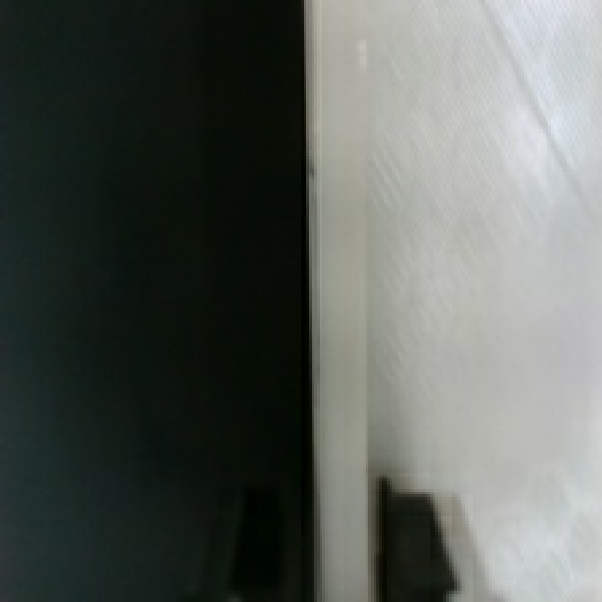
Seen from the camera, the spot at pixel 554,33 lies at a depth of 84 mm.
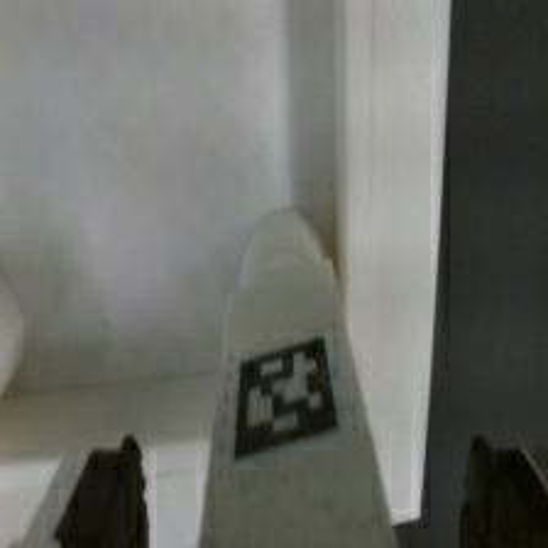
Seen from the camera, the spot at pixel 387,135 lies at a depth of 111 mm.
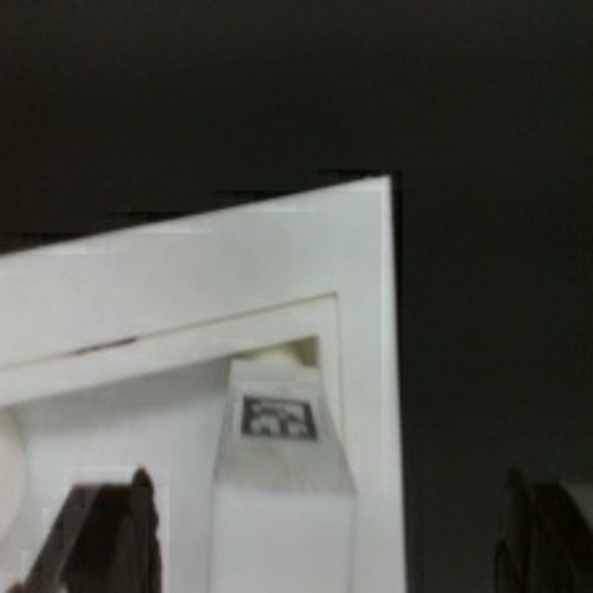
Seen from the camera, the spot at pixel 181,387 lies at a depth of 172 mm.
